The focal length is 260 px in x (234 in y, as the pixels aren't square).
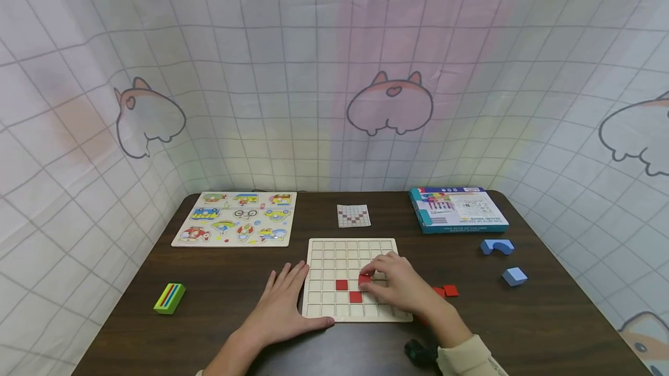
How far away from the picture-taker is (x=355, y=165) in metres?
0.776

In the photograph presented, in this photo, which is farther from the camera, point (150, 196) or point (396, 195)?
point (396, 195)

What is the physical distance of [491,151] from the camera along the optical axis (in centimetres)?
76.1

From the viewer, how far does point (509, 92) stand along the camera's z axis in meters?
0.626

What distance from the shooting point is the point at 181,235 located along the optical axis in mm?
691

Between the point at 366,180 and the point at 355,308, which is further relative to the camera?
the point at 366,180

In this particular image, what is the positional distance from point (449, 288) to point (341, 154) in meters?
0.458

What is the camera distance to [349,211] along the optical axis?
2.525 ft

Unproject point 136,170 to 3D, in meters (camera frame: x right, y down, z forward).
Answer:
(-0.442, -0.043, 0.579)

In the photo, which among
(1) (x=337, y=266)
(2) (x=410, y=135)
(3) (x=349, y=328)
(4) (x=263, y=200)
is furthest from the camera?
(4) (x=263, y=200)

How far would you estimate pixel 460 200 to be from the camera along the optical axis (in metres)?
0.762

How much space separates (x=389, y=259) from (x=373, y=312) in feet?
0.408

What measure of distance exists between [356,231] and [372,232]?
43 mm

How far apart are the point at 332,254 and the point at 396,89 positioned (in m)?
0.467

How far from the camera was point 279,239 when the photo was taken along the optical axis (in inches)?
26.76

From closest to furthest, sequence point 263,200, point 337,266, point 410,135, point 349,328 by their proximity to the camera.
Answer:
point 349,328 → point 337,266 → point 410,135 → point 263,200

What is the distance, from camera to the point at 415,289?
0.470 meters

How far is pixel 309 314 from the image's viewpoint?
525mm

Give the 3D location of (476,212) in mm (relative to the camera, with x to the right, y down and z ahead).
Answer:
(394, 74, 724)

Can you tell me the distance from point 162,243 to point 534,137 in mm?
1040

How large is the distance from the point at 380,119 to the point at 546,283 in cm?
57.2

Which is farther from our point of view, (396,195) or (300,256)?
(396,195)

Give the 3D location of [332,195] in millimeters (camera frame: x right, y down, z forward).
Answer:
(-8, 27, 845)
